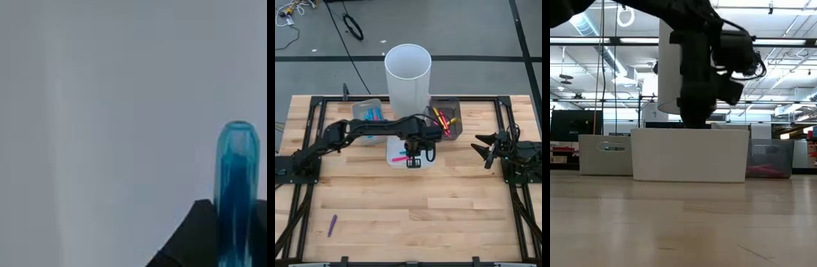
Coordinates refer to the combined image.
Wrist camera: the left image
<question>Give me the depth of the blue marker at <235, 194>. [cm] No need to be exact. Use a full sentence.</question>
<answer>Seen from the camera, the blue marker at <235, 194> lies at a depth of 10 cm.</answer>
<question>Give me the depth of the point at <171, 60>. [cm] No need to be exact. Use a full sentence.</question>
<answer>Seen from the camera, the point at <171, 60> lies at a depth of 15 cm.</answer>
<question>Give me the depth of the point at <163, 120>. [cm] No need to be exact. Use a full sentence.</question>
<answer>Seen from the camera, the point at <163, 120> lies at a depth of 15 cm.</answer>
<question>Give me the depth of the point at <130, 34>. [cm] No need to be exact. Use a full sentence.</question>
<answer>Seen from the camera, the point at <130, 34> lies at a depth of 15 cm.</answer>
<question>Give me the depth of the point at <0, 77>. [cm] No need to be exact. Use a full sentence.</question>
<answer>Seen from the camera, the point at <0, 77> lies at a depth of 16 cm.</answer>
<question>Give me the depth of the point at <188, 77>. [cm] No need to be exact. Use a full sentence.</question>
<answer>Seen from the camera, the point at <188, 77> lies at a depth of 15 cm.</answer>
